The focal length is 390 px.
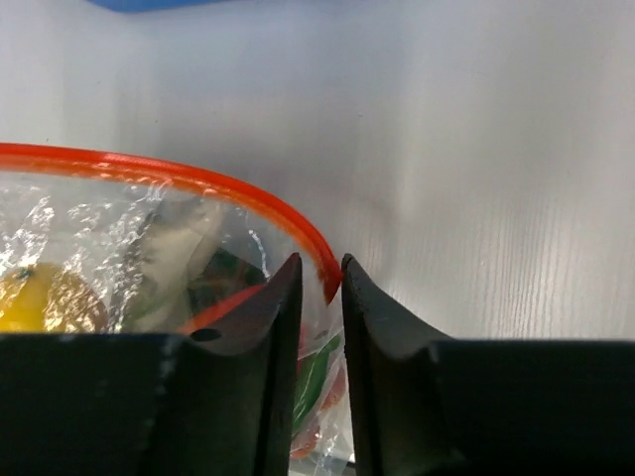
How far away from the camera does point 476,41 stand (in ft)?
0.817

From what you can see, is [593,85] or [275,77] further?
[275,77]

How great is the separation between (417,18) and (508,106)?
0.086 m

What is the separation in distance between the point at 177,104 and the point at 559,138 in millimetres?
283

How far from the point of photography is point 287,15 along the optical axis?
11.29 inches

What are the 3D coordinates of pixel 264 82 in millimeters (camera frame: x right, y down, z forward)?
(-44, -121, 295)

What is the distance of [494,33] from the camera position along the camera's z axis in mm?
246

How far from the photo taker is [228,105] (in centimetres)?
30.5

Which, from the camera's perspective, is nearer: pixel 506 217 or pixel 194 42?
pixel 506 217

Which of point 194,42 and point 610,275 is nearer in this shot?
point 610,275

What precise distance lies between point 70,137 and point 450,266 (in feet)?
1.155

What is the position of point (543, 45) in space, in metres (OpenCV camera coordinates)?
(0.137, -0.121, 0.238)

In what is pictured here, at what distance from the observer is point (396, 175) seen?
26.9 centimetres

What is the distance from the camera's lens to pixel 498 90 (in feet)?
0.808

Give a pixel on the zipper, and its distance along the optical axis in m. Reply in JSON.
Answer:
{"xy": [150, 165], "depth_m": 0.203}

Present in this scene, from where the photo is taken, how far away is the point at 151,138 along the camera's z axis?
1.079 ft

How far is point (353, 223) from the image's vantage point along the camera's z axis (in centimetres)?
28.0

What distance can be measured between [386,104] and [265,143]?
0.095m
